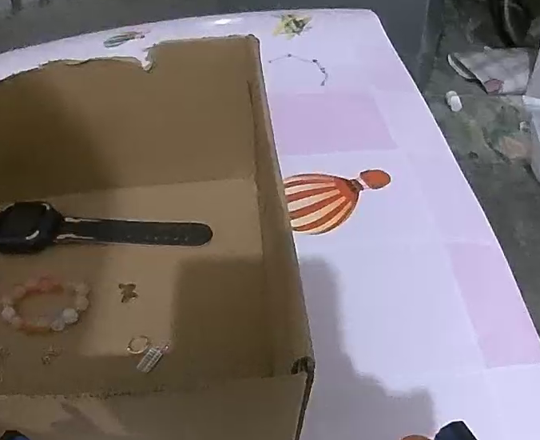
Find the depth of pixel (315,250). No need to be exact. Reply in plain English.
Roughly 31 cm from the viewpoint.

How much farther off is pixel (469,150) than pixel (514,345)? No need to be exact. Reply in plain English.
Pixel (469,150) is 92 cm farther back.

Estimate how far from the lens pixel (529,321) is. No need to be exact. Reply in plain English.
Pixel (529,321) sits about 27 cm away.

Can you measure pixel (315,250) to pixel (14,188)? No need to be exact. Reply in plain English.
About 23 cm, straight-line.

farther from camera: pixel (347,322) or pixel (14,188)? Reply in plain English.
That's pixel (14,188).

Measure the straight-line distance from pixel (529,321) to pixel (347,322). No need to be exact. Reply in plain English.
It's about 12 cm.

